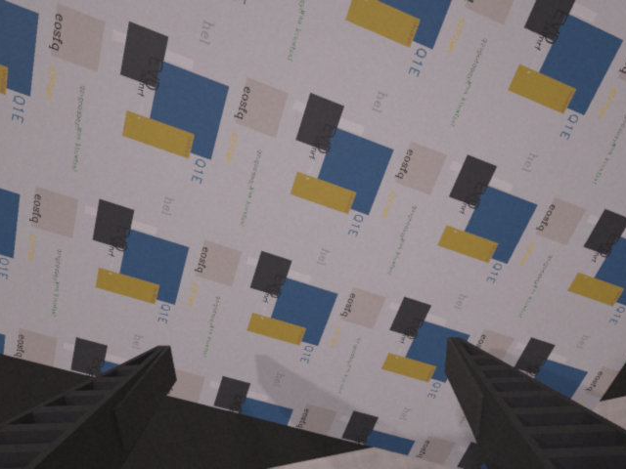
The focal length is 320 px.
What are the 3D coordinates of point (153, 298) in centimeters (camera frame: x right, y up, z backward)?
(-5.4, -2.2, -11.8)

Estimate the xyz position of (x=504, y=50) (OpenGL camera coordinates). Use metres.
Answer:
(0.057, 0.054, -0.088)

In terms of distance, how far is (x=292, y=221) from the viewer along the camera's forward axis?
10.7 centimetres

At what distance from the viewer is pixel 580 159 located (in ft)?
0.31

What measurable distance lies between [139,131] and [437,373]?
5.21 inches

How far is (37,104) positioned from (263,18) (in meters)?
0.07

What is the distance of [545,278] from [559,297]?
10 millimetres

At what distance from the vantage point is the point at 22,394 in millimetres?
133

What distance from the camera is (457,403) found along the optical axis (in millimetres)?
122

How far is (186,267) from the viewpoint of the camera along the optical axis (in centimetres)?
11.4

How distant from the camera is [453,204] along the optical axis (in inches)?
3.99

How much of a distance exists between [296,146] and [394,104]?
0.03 m

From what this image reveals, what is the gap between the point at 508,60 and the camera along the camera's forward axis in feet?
0.29

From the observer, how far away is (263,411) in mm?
128

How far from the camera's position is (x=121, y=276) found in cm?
11.6

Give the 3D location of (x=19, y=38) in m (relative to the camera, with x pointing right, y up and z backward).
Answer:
(-0.080, 0.054, -0.099)
